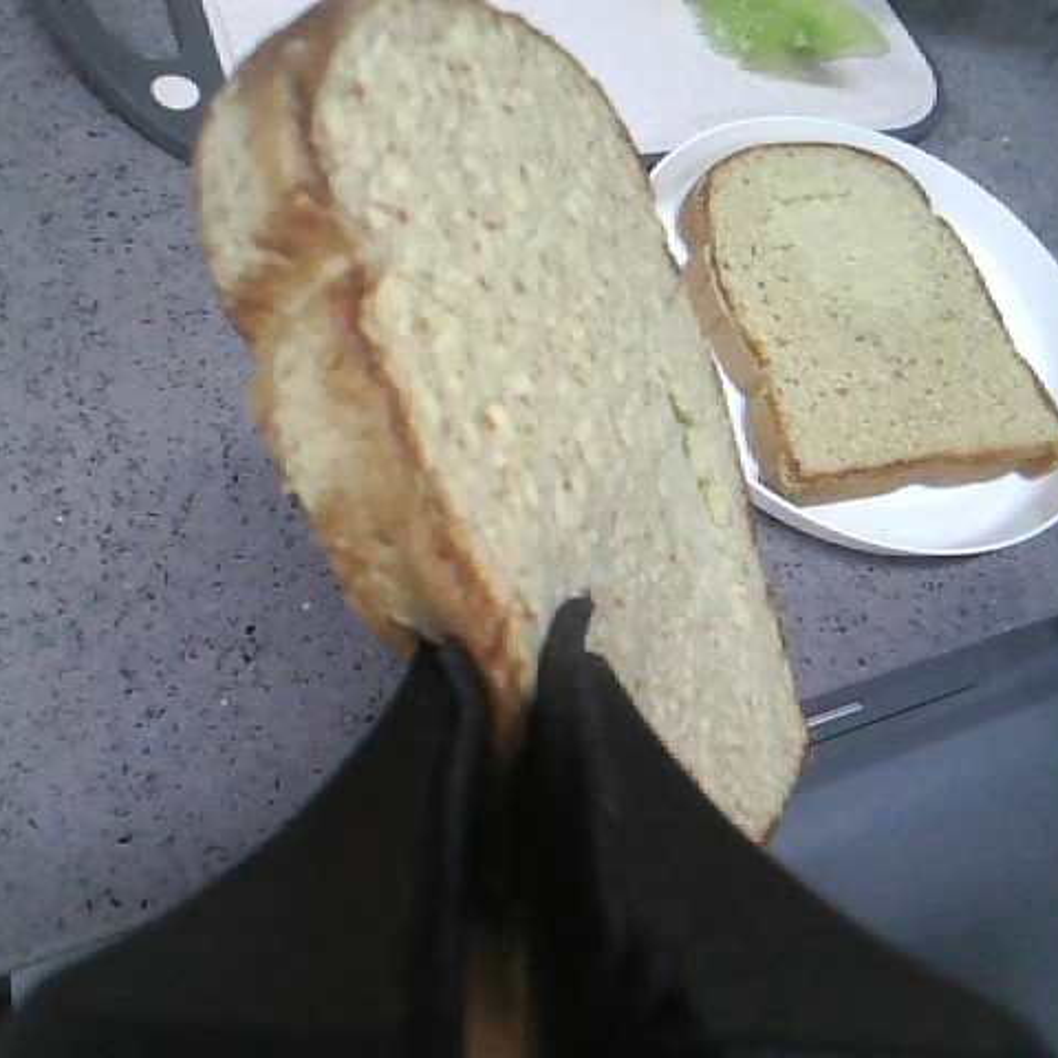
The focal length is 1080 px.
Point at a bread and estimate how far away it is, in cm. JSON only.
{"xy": [851, 314], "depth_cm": 37.2}
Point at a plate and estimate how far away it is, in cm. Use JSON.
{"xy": [920, 519], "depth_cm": 35.9}
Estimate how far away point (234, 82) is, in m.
0.12
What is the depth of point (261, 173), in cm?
11.2
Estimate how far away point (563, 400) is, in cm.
13.8
